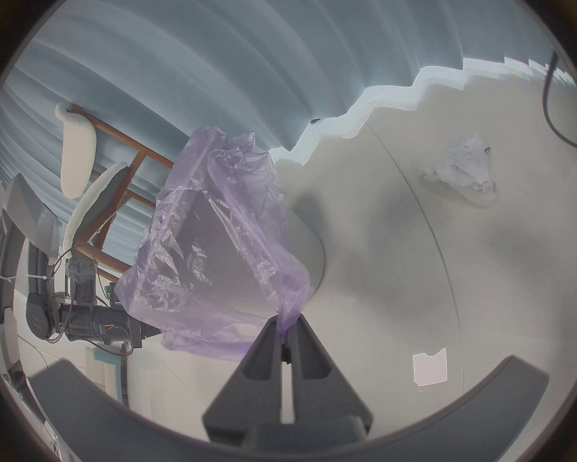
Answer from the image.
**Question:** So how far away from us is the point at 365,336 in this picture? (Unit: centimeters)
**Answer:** 18.9

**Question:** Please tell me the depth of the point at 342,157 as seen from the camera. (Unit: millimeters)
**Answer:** 360

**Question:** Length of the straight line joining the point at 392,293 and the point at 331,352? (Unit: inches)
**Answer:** 4.9

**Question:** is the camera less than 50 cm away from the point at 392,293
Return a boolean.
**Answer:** True

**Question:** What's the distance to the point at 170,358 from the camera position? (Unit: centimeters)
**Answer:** 50.1

